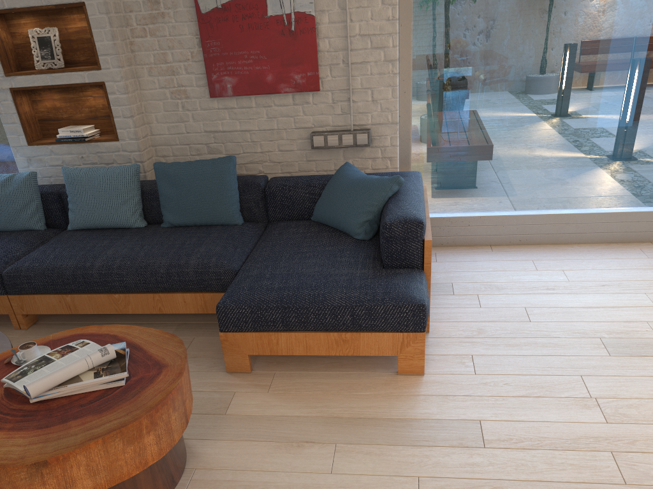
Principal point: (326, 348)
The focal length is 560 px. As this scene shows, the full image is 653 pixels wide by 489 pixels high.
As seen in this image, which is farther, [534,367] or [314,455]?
[534,367]

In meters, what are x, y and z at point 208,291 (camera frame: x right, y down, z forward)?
(-0.66, -0.32, 3.12)

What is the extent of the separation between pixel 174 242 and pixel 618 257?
9.53ft

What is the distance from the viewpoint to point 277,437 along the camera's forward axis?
238 cm

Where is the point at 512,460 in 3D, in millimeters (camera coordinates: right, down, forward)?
(722, 436, 2159)

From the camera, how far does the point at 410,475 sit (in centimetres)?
213

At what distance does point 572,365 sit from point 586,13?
7.29ft

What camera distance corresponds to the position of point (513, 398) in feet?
8.17

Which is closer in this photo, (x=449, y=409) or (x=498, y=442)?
(x=498, y=442)

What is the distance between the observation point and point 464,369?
8.92 feet

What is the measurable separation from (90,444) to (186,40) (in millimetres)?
2957

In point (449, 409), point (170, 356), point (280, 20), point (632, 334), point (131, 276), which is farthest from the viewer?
point (280, 20)

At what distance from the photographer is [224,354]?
2785 millimetres

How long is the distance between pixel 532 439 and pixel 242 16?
3.03 meters

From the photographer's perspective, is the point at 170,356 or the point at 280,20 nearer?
the point at 170,356

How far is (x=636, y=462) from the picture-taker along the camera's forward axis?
6.89 ft

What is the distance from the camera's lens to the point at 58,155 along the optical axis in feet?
12.8

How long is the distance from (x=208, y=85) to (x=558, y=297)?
2627 mm

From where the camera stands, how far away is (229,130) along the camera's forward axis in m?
3.85

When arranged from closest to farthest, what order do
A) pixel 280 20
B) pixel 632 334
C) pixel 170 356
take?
pixel 170 356, pixel 632 334, pixel 280 20

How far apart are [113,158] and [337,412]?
262 cm

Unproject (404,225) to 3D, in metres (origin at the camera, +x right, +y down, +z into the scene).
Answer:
(0.39, -0.61, 2.76)

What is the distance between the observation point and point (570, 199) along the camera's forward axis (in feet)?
12.8
